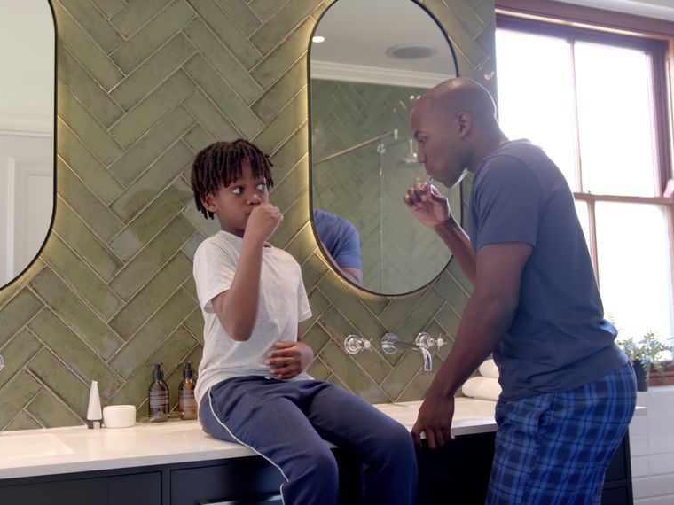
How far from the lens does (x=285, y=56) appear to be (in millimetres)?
2460

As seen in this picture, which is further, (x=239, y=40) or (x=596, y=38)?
(x=596, y=38)

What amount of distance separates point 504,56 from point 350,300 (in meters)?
1.34

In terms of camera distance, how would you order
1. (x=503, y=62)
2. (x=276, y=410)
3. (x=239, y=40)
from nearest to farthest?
1. (x=276, y=410)
2. (x=239, y=40)
3. (x=503, y=62)

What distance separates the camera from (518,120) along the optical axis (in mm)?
3199

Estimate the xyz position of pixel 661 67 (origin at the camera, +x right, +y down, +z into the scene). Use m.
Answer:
(1.45, -0.83, 3.51)

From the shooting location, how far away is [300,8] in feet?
8.21

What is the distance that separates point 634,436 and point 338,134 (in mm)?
1647

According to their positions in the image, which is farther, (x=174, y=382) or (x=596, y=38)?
(x=596, y=38)

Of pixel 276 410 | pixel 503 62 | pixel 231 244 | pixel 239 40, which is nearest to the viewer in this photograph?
pixel 276 410

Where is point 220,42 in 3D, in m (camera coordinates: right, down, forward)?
(-0.36, -0.64, 2.35)

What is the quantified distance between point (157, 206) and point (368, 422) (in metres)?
0.92

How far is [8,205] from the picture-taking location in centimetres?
204

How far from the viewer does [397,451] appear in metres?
1.69

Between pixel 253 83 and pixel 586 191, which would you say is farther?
pixel 586 191

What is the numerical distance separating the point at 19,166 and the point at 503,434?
4.68ft

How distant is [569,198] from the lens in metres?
1.68

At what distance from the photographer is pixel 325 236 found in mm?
2477

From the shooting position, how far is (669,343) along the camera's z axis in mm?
3414

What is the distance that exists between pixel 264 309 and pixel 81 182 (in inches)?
26.0

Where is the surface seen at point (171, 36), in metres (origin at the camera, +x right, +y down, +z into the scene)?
(-0.49, -0.65, 2.28)

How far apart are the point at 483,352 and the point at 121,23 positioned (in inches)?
55.4

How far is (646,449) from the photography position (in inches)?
119
